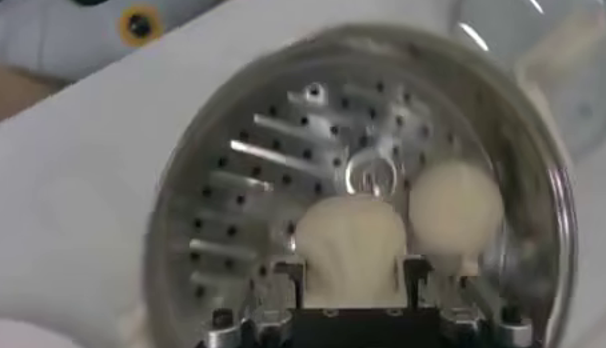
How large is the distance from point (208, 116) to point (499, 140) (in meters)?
0.219

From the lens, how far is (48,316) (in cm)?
42.9

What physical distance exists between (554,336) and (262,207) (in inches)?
9.24

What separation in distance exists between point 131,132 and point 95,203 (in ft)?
0.252

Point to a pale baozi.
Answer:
(353, 240)

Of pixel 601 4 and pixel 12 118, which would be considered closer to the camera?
pixel 12 118

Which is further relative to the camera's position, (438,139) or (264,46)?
(264,46)

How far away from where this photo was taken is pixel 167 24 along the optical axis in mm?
952

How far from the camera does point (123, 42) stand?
0.939m

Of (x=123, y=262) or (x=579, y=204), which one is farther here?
(x=579, y=204)

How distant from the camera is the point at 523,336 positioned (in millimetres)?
144

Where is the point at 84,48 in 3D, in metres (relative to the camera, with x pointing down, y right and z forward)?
(-0.260, -0.450, 0.932)

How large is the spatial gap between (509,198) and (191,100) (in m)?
0.320

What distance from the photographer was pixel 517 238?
35.0 centimetres

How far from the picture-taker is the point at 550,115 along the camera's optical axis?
1.803 feet

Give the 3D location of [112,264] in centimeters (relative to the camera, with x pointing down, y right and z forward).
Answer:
(8.9, -18.5, 44.3)

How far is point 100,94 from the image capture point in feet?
1.453

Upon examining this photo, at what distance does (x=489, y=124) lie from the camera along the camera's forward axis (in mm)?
329
